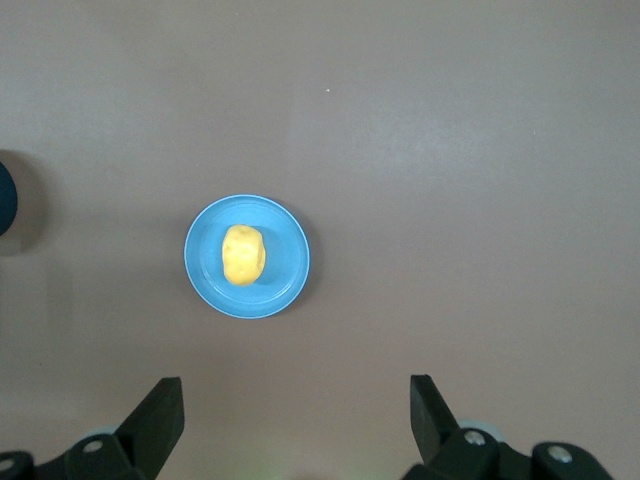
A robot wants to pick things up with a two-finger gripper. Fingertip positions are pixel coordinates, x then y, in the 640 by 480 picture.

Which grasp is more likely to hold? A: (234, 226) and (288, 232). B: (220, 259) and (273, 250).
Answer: B

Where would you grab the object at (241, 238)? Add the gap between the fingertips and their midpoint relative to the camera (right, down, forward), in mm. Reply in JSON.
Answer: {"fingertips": [[220, 254], [273, 254]], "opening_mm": 82, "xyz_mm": [-116, 20, 593]}

